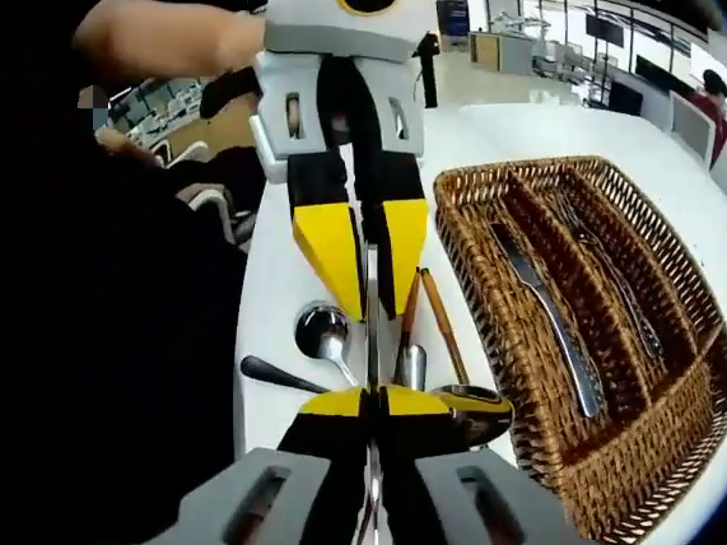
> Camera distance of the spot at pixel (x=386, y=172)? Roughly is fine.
11 cm
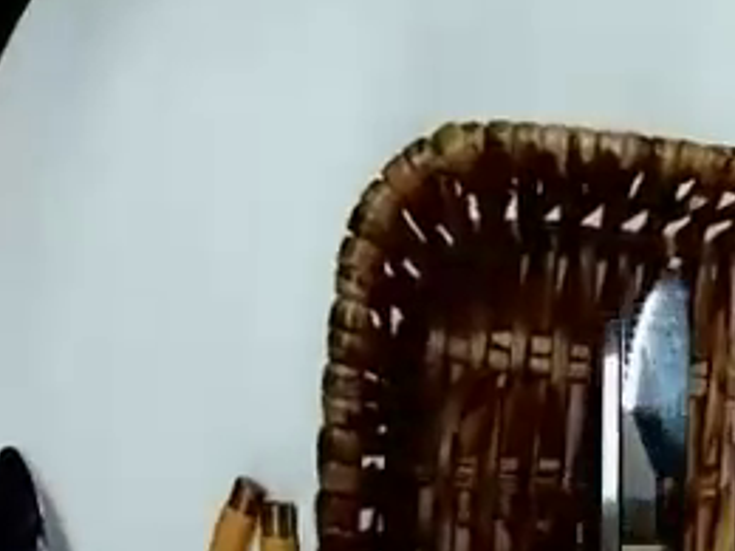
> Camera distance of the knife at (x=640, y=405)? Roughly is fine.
12 cm
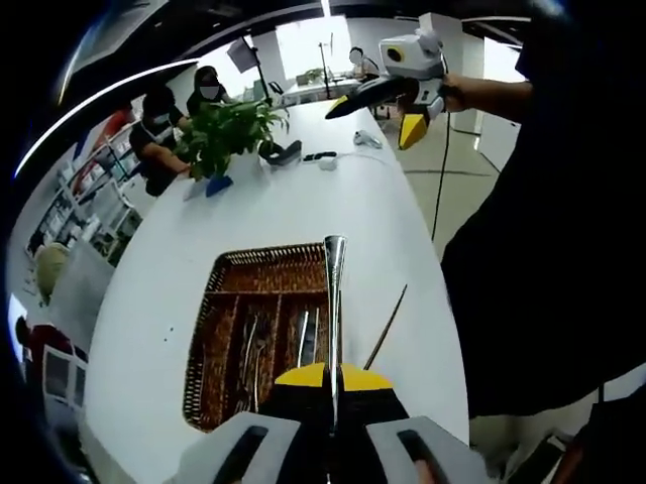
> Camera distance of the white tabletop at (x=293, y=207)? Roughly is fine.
55 cm
